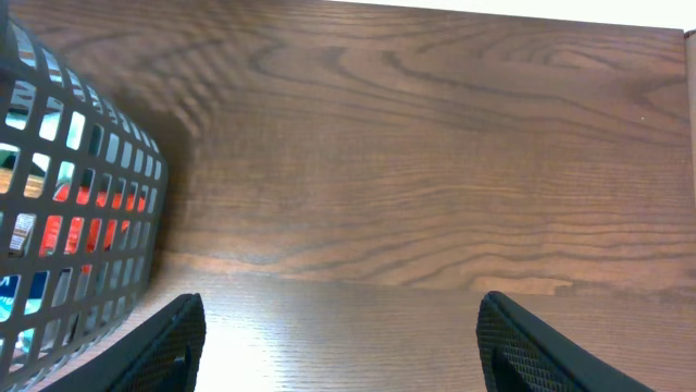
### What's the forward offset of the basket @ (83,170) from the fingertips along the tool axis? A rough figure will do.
In the gripper's forward direction, the gap from the tips to the basket @ (83,170) measures 17 cm.

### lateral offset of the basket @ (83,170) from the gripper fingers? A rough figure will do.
To line the gripper up with the basket @ (83,170), it needs to move 19 cm to the left.

